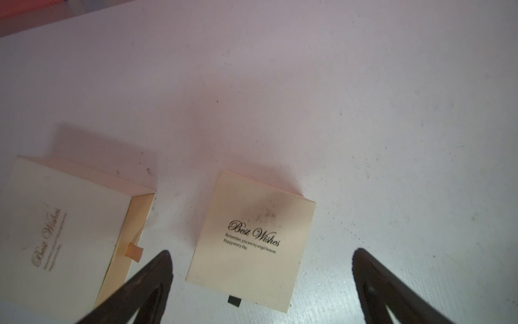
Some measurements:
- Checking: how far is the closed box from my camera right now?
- Around 5.3 in.
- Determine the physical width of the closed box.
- Around 3.1 in.
